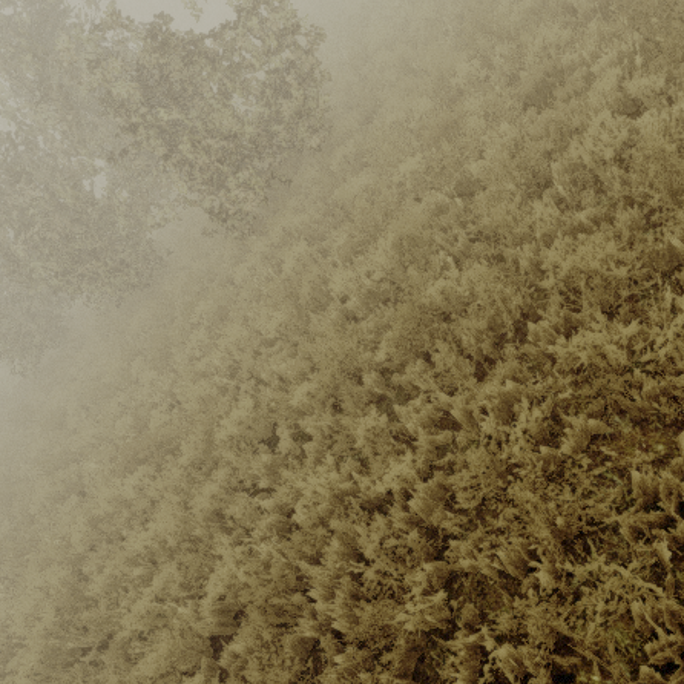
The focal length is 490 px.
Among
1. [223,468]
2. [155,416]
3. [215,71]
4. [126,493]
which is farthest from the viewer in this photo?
[215,71]

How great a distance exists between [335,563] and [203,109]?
27.0 ft

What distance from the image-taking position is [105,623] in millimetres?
5879

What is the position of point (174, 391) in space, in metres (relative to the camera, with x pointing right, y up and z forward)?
(-2.87, -0.91, 8.73)

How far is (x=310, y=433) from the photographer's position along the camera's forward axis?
17.9 feet

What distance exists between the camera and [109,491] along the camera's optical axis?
24.5ft

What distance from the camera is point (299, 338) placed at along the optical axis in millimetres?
6911

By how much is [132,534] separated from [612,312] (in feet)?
21.8

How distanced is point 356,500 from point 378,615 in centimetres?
133

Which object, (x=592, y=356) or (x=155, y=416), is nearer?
(x=592, y=356)

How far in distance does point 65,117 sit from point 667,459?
12314 millimetres

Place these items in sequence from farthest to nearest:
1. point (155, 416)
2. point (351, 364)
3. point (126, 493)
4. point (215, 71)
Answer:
1. point (215, 71)
2. point (155, 416)
3. point (126, 493)
4. point (351, 364)

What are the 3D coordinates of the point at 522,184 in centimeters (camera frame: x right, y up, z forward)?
(207, 176, 562)

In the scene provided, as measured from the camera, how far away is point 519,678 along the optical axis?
287cm

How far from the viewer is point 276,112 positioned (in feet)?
33.1

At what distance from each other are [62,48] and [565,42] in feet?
24.9

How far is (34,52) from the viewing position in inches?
397

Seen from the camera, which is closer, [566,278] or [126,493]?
[566,278]

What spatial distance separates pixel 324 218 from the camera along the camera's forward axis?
8717 mm

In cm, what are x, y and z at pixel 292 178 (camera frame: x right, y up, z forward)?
(-92, 311, 995)

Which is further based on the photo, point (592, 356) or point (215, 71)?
point (215, 71)

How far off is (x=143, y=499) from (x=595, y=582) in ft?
20.0

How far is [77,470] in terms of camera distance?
9.63 m
